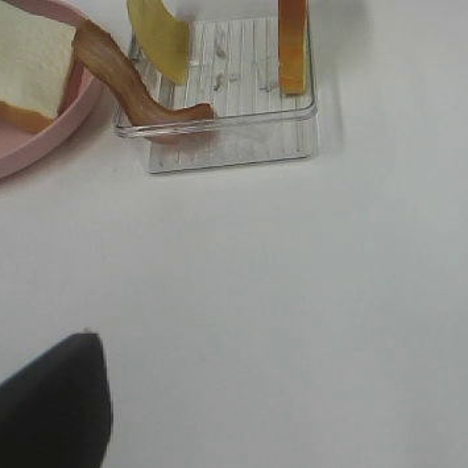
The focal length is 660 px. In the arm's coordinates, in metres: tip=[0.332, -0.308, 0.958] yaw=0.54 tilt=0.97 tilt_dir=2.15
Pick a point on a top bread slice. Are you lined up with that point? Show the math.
Top bread slice: at (8, 70)
Spot straight below the gripper: below the image
Offset right in the image ≈ -0.235 m
Offset up in the image ≈ 0.301 m
Image right, in the arm's axes = (cos(yaw), sin(yaw)) = (cos(0.54), sin(0.54)) = (0.858, 0.514)
Image up, in the arm's axes = (-sin(yaw), cos(yaw)) = (-0.514, 0.858)
Move = offset right × image right + offset up × image up = -0.235 × (0.858, 0.514) + 0.301 × (-0.514, 0.858) = (-0.356, 0.137) m
Goal = tip + move = (0.332, -0.308) + (-0.356, 0.137) = (-0.024, -0.171) m
Length of the move = √((-0.356)² + 0.137²) = 0.381 m
Lined up (within 0.02 m)? 0.381 ≥ 0.02, so no
